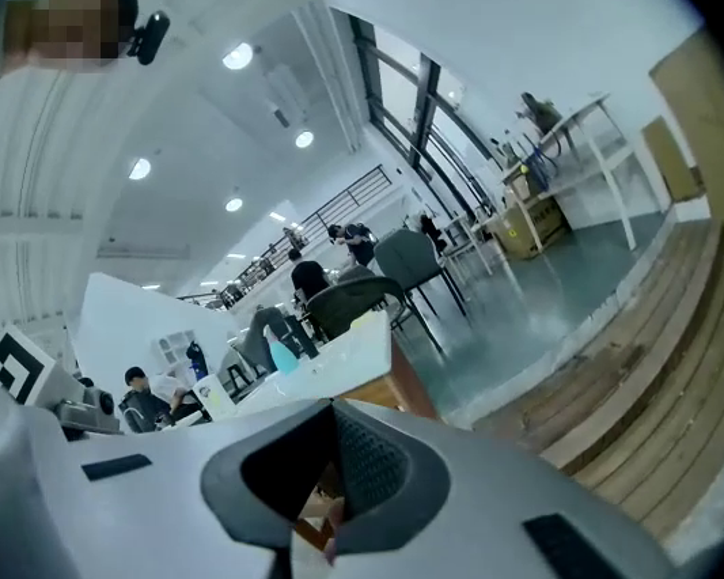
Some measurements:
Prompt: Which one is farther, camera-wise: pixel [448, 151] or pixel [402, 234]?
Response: Pixel [448, 151]

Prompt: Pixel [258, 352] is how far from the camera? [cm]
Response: Roughly 104 centimeters

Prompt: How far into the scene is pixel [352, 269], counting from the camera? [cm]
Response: Roughly 196 centimeters

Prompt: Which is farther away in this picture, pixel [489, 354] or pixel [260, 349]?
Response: Pixel [260, 349]

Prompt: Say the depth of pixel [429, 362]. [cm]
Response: Roughly 120 centimeters

